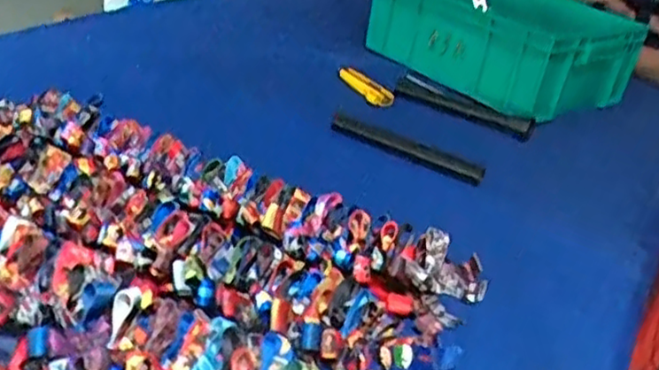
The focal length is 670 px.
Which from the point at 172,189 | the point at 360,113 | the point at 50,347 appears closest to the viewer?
the point at 50,347

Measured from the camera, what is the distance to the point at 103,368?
0.461m

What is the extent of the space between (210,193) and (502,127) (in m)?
0.475

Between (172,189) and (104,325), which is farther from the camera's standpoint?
(172,189)

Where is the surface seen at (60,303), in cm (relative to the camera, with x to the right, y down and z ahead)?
(-21.3, 9.4, 53.2)

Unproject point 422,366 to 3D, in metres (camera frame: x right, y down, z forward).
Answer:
(0.076, 0.149, 0.552)

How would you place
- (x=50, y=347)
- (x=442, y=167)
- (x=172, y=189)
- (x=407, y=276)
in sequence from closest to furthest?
(x=50, y=347) → (x=407, y=276) → (x=172, y=189) → (x=442, y=167)

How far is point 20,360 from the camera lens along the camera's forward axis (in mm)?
494

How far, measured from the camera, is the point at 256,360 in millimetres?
483

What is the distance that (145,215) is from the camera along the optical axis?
65.4 centimetres

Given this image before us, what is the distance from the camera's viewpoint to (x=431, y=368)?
55.1 cm

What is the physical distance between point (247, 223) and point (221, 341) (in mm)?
173

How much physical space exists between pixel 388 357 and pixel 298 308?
8.5cm

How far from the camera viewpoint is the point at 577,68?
41.20 inches

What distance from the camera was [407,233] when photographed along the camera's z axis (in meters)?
0.660

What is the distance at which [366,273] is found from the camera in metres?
0.602

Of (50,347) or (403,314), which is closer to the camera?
(50,347)

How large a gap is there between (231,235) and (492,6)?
83.9 cm

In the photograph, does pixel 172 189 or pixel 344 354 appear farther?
pixel 172 189

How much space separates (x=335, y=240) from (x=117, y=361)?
0.864ft

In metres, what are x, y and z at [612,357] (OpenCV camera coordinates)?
(0.537, 0.327, 1.275)

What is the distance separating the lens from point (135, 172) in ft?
2.318

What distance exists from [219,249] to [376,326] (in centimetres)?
16.2
